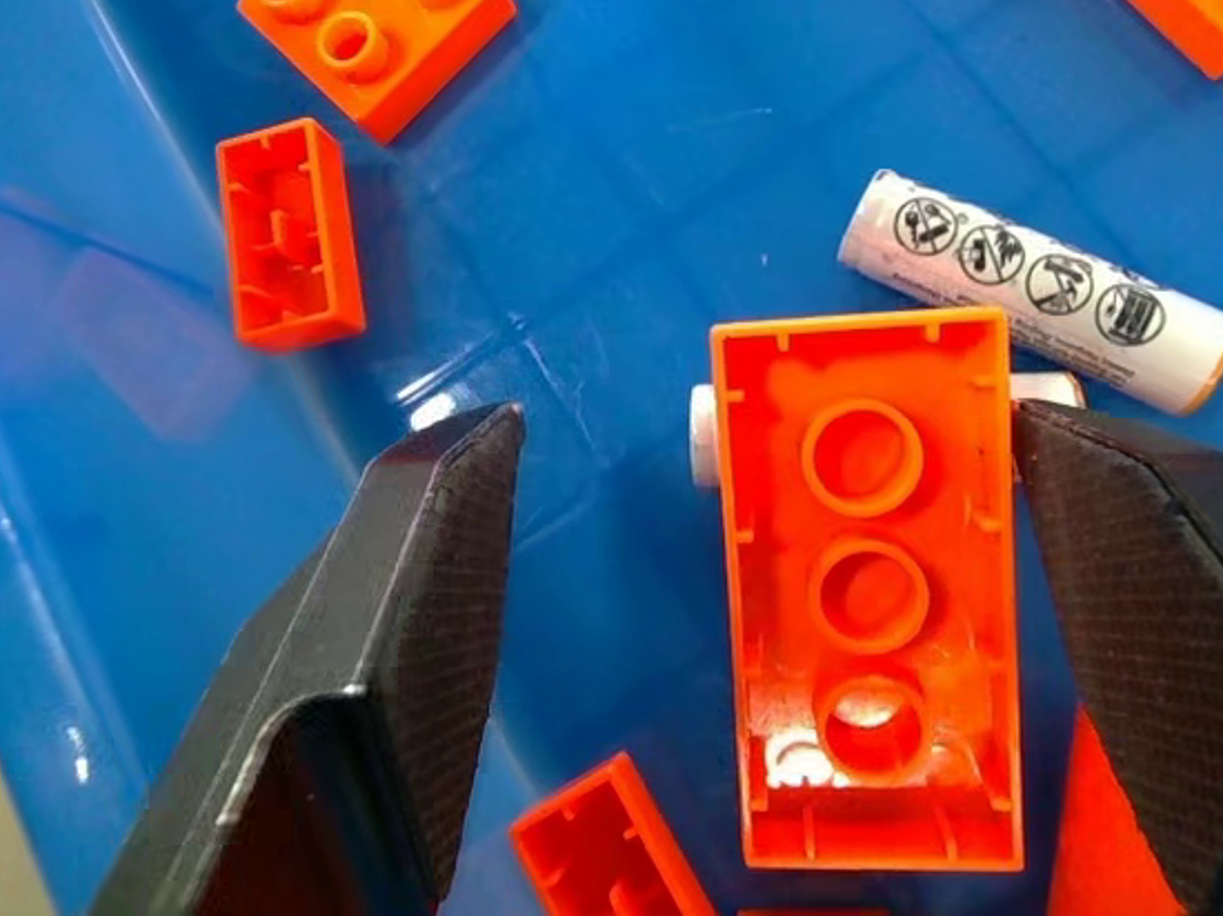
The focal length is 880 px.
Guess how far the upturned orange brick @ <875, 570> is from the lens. about 9.6 cm
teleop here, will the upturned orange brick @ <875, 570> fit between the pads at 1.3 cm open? no
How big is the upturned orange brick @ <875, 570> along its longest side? about 5.8 cm
